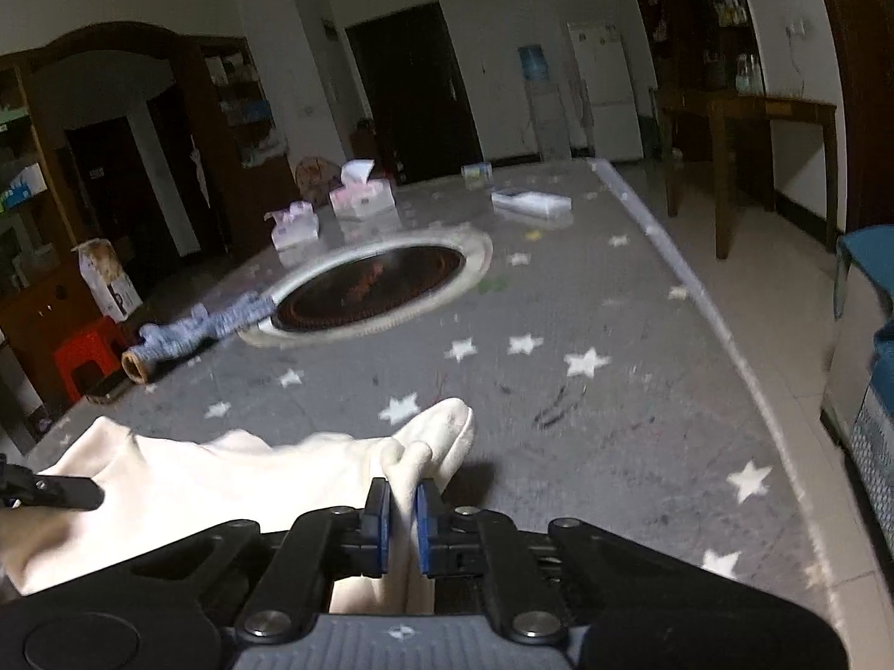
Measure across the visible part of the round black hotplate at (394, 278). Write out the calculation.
Real size ~ 23.8 cm
Endpoints: (273, 316), (463, 257)
Size in pixels = sqrt((463 - 273)**2 + (316 - 257)**2) = 199 px
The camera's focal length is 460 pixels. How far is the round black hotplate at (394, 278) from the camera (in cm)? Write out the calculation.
Distance = focal length * real size / size in pixels = 460 * 23.8 / 199 = 55.0 cm
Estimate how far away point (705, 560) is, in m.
0.148
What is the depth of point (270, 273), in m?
0.707
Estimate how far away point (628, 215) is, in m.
0.506
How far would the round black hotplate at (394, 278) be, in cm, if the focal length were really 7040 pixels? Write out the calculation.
Distance = focal length * real size / size in pixels = 7040 * 23.8 / 199 = 842.0 cm
